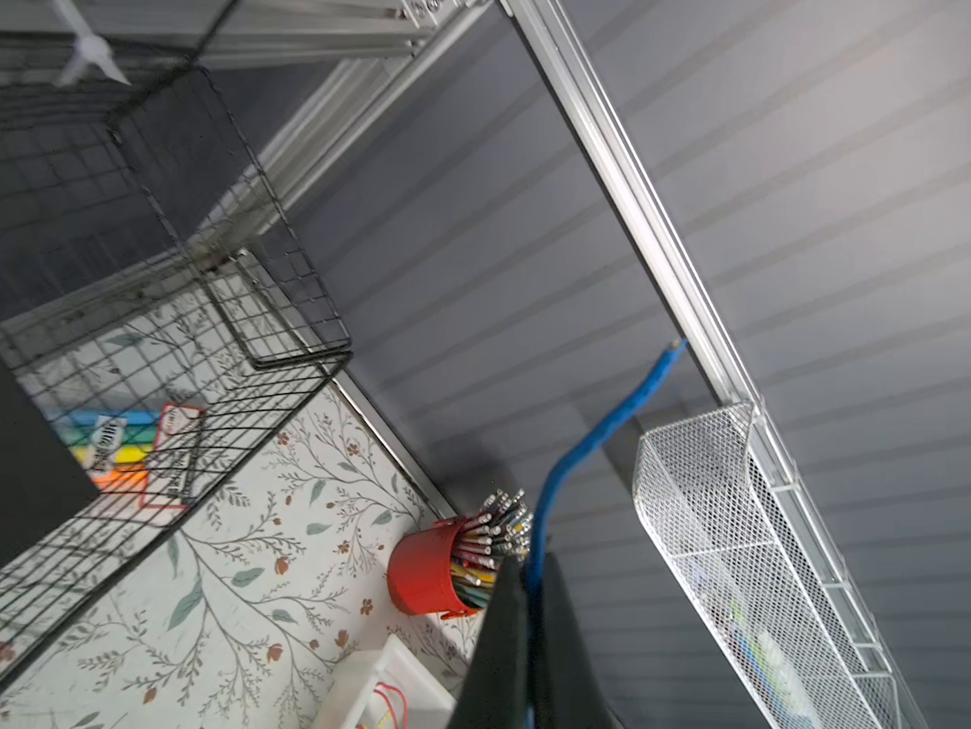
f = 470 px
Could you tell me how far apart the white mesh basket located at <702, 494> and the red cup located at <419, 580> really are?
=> About 34.7 cm
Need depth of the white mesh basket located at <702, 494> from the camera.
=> About 42.2 cm
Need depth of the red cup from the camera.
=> About 55.4 cm
